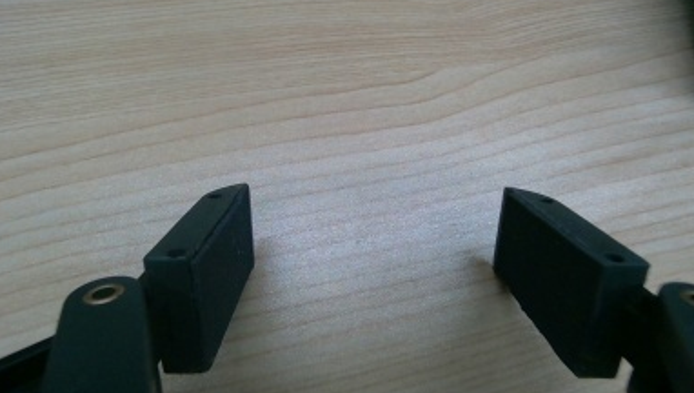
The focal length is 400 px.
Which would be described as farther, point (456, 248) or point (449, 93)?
point (449, 93)

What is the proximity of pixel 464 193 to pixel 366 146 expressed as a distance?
35 millimetres

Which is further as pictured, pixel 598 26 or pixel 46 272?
pixel 598 26

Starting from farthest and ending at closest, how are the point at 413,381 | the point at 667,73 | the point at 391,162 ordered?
the point at 667,73 → the point at 391,162 → the point at 413,381

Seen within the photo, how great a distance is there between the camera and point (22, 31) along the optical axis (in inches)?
5.86

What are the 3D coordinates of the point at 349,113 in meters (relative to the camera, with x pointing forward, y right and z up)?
(0.136, 0.001, 0.029)

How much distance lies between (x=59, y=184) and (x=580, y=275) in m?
0.140

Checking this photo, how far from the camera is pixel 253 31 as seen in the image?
0.153 m

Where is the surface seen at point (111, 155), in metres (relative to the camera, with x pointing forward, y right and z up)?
(0.125, -0.076, 0.013)

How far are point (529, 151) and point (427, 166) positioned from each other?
0.114 feet

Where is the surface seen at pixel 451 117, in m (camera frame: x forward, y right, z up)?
(0.137, 0.036, 0.027)

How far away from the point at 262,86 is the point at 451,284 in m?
0.092

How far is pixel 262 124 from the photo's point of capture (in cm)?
13.3

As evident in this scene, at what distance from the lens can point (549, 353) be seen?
0.102m

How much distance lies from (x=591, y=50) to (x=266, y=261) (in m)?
0.146

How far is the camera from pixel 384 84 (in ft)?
0.468

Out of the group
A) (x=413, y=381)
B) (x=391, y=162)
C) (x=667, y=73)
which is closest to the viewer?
(x=413, y=381)

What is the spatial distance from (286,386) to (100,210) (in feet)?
0.247

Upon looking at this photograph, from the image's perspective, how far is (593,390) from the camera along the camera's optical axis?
0.095 metres

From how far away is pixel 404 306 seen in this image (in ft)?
0.350

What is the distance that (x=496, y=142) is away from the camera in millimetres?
133

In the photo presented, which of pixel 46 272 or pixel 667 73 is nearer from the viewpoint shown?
pixel 46 272

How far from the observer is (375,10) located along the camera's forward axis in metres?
0.161
